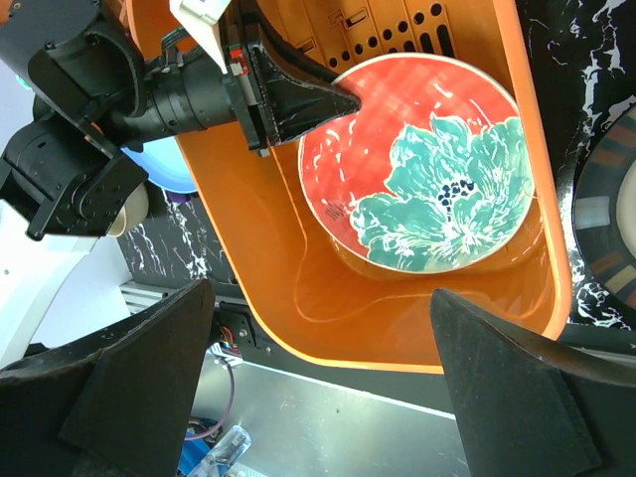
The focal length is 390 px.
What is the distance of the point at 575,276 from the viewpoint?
0.378 m

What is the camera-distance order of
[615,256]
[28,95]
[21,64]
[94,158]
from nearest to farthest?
[21,64] → [94,158] → [615,256] → [28,95]

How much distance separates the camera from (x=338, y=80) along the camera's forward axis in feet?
1.093

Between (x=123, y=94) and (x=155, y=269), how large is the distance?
0.577 meters

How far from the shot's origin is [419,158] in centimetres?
36.8

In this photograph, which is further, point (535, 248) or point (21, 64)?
point (535, 248)

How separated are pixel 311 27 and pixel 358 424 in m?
0.577

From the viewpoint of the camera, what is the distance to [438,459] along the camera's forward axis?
57.1 cm

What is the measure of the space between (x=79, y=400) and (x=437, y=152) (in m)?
0.344

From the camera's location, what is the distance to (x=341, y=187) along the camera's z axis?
16.41 inches

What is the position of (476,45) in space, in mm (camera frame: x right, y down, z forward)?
(132, -169, 329)

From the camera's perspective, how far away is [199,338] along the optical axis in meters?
0.133

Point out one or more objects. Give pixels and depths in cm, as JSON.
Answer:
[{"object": "bin", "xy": [297, 298], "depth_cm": 42.3}, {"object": "plate", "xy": [417, 178], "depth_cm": 37.8}]

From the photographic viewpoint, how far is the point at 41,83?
22.7cm

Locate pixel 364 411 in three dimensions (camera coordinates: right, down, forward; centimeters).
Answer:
(6.7, 26.9, 61.6)

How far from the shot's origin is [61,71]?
233 mm

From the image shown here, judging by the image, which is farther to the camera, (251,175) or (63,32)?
(251,175)

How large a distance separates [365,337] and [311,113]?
20.7 centimetres
